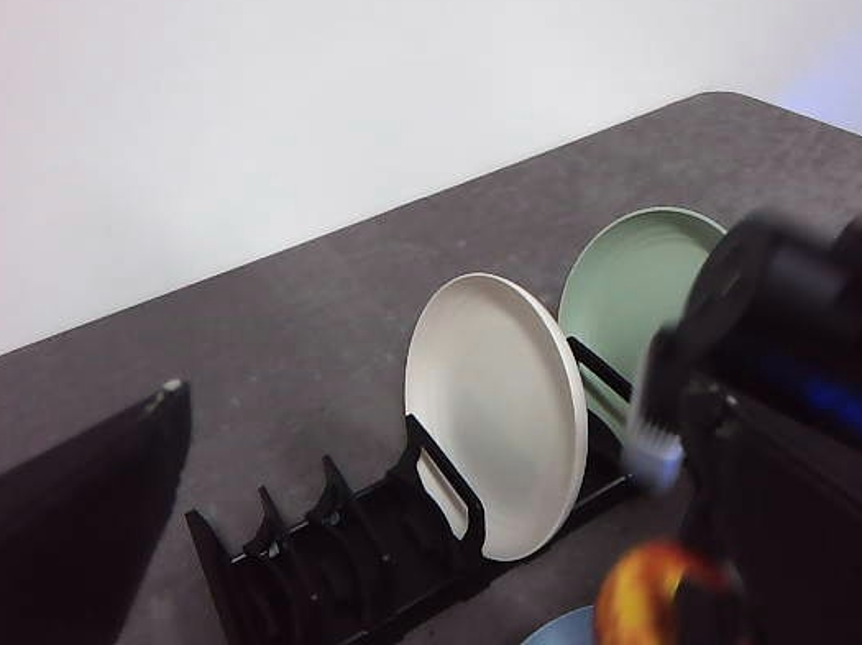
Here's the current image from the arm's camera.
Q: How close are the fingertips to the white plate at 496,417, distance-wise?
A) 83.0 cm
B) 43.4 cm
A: B) 43.4 cm
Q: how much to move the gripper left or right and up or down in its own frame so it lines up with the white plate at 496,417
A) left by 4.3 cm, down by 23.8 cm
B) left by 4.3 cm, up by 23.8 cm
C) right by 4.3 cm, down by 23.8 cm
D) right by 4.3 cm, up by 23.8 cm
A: C) right by 4.3 cm, down by 23.8 cm
